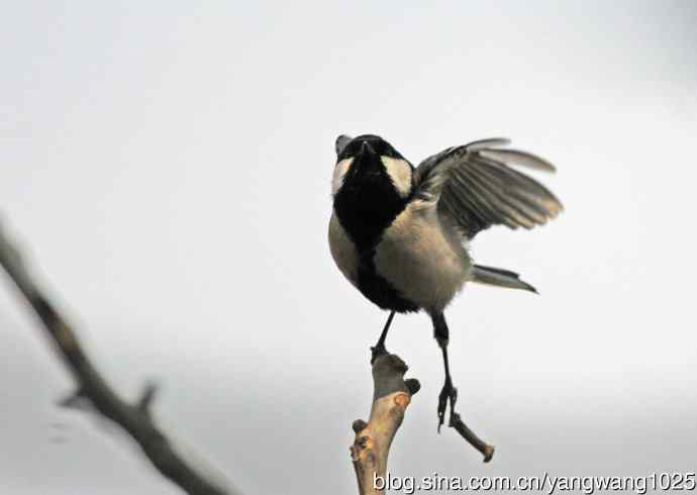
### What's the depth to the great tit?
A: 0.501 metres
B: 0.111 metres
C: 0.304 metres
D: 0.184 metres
A

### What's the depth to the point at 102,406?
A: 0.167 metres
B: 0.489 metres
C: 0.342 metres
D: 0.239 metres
D

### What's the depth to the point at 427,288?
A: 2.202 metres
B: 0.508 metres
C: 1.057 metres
B

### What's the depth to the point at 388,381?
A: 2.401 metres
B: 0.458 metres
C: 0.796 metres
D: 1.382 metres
B

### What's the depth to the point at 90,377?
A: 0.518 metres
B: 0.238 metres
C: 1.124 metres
B

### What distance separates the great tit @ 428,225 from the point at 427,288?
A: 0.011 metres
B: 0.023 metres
B

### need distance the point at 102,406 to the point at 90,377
0.005 metres

